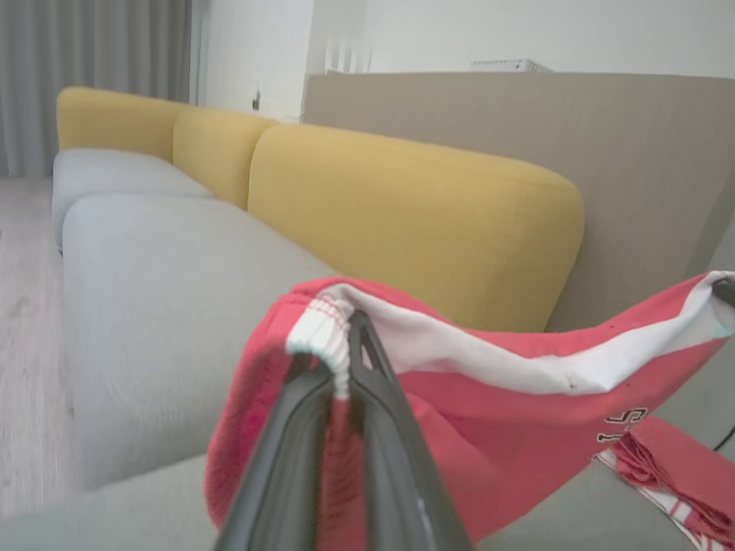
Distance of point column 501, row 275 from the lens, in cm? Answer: 70.5 centimeters
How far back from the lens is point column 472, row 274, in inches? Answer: 28.5 inches
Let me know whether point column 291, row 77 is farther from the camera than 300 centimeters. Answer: No
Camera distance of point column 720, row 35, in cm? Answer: 86.0 centimeters
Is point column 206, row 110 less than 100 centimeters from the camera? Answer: No
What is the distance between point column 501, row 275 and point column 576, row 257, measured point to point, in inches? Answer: 11.6 inches
